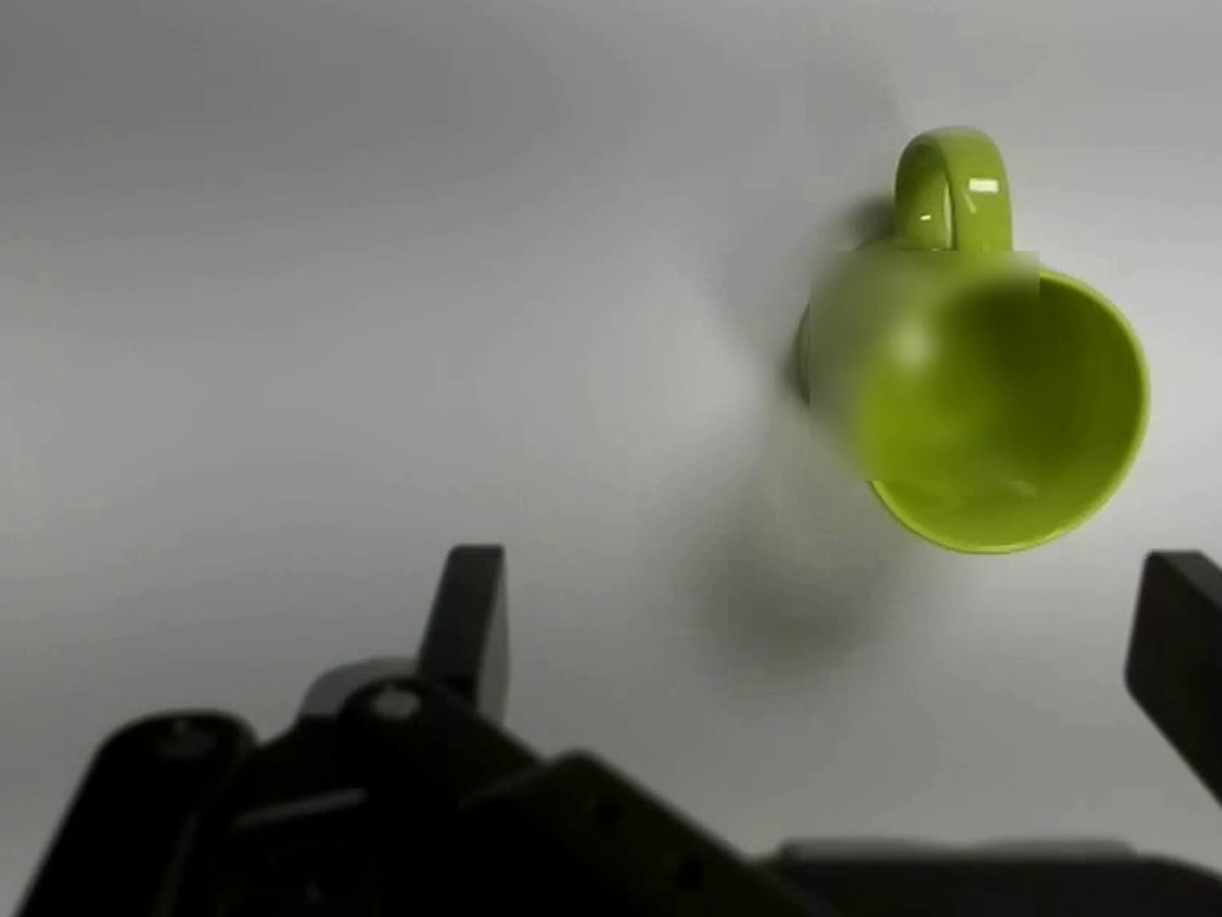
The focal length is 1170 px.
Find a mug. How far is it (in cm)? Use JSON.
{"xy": [973, 366], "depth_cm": 42.4}
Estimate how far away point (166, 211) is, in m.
0.402
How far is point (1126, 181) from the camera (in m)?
0.414
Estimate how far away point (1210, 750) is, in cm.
14.1
